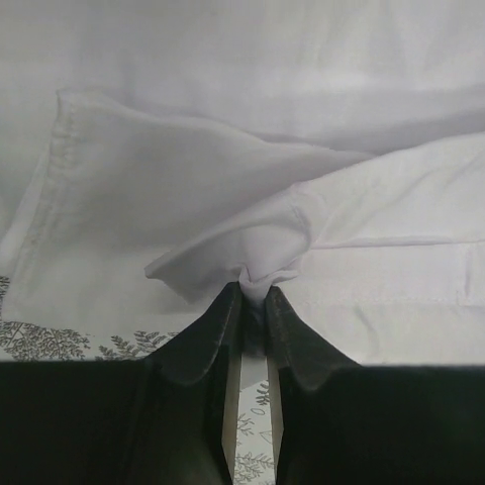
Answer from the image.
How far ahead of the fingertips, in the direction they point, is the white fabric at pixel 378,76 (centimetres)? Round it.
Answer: about 6 cm
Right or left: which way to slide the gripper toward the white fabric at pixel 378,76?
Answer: right
